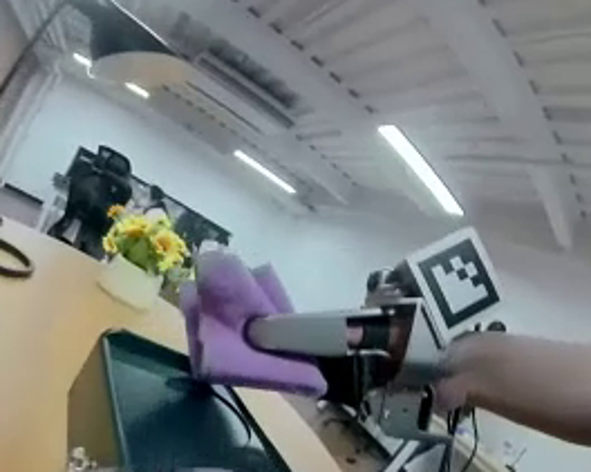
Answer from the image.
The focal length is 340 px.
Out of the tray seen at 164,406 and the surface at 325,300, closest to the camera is the tray seen at 164,406.
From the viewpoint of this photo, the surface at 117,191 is 1.96 m away.
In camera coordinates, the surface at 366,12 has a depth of 2.55 m.
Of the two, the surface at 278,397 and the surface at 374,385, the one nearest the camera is the surface at 374,385.
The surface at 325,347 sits 0.25 m from the camera.
